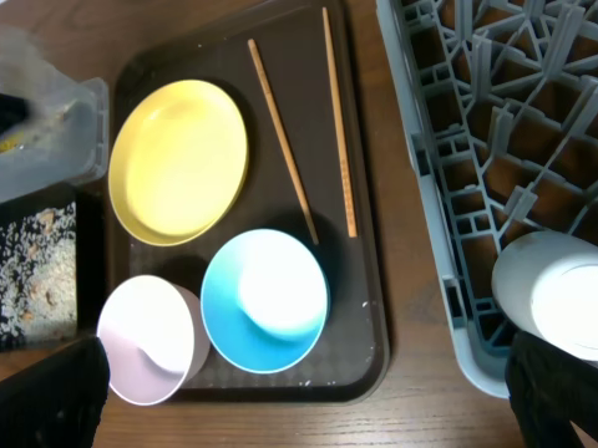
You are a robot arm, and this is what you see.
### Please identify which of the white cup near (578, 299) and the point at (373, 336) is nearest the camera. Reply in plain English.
The white cup near (578, 299) is nearer.

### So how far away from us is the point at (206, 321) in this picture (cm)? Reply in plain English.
About 35.4 centimeters.

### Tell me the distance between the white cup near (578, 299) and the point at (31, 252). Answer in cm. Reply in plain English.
My estimate is 59.1 centimeters.

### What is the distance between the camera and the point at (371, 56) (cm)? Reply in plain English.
The point at (371, 56) sits about 38.2 centimeters away.

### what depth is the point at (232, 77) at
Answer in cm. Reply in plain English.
Close to 44.2 centimeters.

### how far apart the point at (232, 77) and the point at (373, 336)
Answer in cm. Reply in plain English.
~30.7 centimeters

